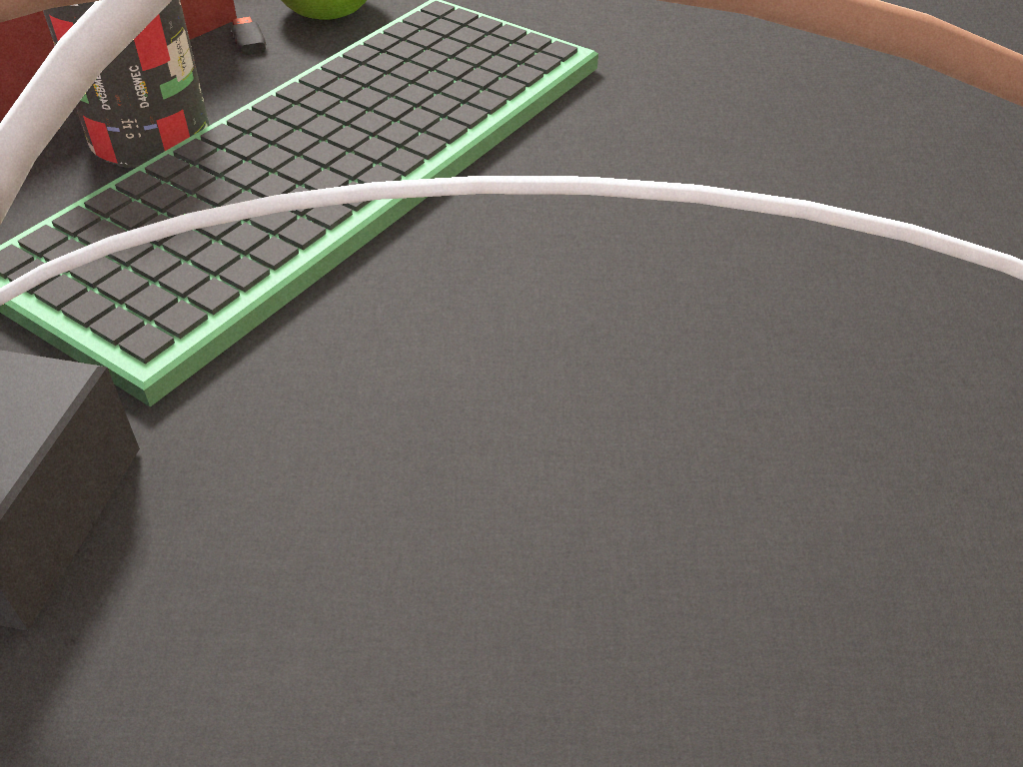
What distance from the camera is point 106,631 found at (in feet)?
1.107

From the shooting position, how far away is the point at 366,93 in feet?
1.841

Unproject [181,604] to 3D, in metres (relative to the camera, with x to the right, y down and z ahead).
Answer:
(-0.116, 0.078, 0.345)

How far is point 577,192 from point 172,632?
0.215m

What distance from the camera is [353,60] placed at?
59.1 centimetres

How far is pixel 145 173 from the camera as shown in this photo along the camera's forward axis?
502 mm

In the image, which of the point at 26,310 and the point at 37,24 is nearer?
the point at 26,310

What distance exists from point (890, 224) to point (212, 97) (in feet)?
1.536

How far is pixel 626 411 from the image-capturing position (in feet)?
1.355

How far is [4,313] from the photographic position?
446 millimetres

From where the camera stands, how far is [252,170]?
0.505m

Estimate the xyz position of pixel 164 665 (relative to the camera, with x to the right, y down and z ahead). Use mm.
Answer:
(-117, 95, 329)

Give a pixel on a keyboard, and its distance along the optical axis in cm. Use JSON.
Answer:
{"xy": [280, 143], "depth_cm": 52.3}

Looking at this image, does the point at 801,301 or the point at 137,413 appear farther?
the point at 801,301

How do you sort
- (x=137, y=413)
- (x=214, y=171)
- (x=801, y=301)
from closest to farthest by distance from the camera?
(x=137, y=413)
(x=801, y=301)
(x=214, y=171)

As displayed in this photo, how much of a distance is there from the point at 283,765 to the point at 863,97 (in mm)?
505

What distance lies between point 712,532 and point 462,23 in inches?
15.67

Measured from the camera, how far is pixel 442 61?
1.934ft
